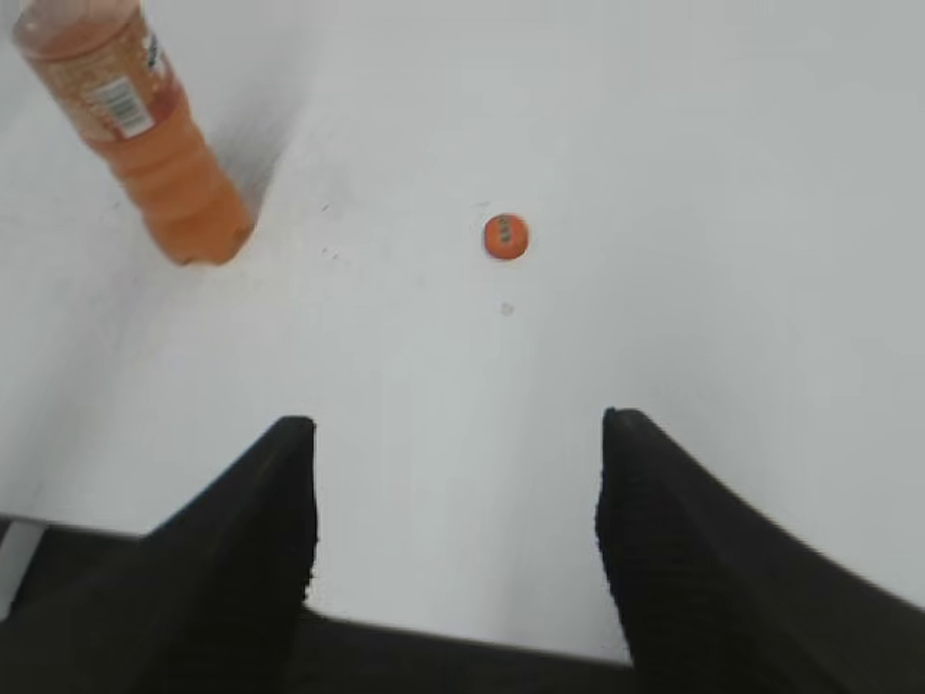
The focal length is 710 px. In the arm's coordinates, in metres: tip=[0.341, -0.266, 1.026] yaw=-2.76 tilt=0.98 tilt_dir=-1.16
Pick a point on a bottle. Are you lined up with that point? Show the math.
Bottle: pixel (94, 51)
Where the gripper would land if lowered vertically: (475, 661)
Error right in the image ~ -0.170 m
Error up in the image ~ 0.247 m
Image right, in the arm's axes = (cos(yaw), sin(yaw)) = (cos(-2.76), sin(-2.76)) = (-0.928, -0.372)
Image up, in the arm's axes = (-sin(yaw), cos(yaw)) = (0.372, -0.928)
Move = error right * image right + error up * image up = -0.170 * (-0.928, -0.372) + 0.247 * (0.372, -0.928) = (0.250, -0.166) m
Goal = tip + move = (0.341, -0.266) + (0.250, -0.166) = (0.591, -0.432) m
Length of the move = sqrt(0.250**2 + (-0.166)**2) = 0.300 m
Lined up (within 0.02 m)? 0.300 >= 0.02, so no
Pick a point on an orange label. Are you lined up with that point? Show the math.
Orange label: pixel (117, 90)
Where the gripper would land if lowered vertically: (475, 661)
Error right in the image ~ -0.170 m
Error up in the image ~ 0.248 m
Image right, in the arm's axes = (cos(yaw), sin(yaw)) = (cos(-2.76), sin(-2.76)) = (-0.928, -0.372)
Image up, in the arm's axes = (-sin(yaw), cos(yaw)) = (0.372, -0.928)
Move = error right * image right + error up * image up = -0.170 * (-0.928, -0.372) + 0.248 * (0.372, -0.928) = (0.250, -0.167) m
Goal = tip + move = (0.341, -0.266) + (0.250, -0.167) = (0.591, -0.433) m
Length of the move = sqrt(0.250**2 + (-0.167)**2) = 0.301 m
Lined up (within 0.02 m)? 0.301 >= 0.02, so no
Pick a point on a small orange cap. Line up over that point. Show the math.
Small orange cap: pixel (506, 232)
Where the gripper would land if lowered vertically: (475, 661)
Error right in the image ~ 0.028 m
Error up in the image ~ 0.247 m
Image right, in the arm's axes = (cos(yaw), sin(yaw)) = (cos(-2.76), sin(-2.76)) = (-0.928, -0.372)
Image up, in the arm's axes = (-sin(yaw), cos(yaw)) = (0.372, -0.928)
Move = error right * image right + error up * image up = 0.028 * (-0.928, -0.372) + 0.247 * (0.372, -0.928) = (0.066, -0.240) m
Goal = tip + move = (0.341, -0.266) + (0.066, -0.240) = (0.407, -0.506) m
Length of the move = sqrt(0.066**2 + (-0.240)**2) = 0.249 m
Already lined up (within 0.02 m)? 0.249 >= 0.02, so no
